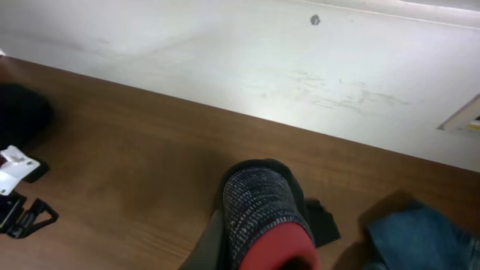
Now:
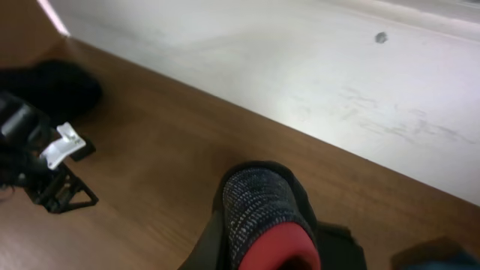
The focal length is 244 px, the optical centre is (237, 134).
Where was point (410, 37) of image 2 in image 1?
[339, 17]
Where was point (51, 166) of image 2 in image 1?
[5, 192]
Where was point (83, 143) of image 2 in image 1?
[37, 164]
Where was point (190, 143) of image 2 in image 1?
[155, 147]
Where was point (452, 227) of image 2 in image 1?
[403, 180]
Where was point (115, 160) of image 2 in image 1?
[79, 177]
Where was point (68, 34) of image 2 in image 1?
[3, 53]
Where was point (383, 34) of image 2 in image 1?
[316, 16]
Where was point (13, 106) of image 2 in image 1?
moved
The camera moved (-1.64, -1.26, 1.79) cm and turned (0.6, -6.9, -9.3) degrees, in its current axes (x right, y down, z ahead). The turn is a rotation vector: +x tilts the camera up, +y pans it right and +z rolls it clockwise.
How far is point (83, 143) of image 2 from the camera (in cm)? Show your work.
Match in image 1: (37, 164)
Lens distortion: small
With the camera's turn undone = (37, 164) rotated by (-0.6, 6.9, 9.3) degrees = (80, 136)
Disparity in y = 136 - 143 = -7 px, too small to triangulate
Estimated depth: about 44.6 cm
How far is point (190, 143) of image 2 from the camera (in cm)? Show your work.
Match in image 1: (155, 147)
Lens distortion: small
With the camera's turn undone = (155, 147) rotated by (-0.6, 6.9, 9.3) degrees = (185, 138)
Disparity in x = 185 - 190 = -5 px, too small to triangulate
Estimated depth: about 68.5 cm
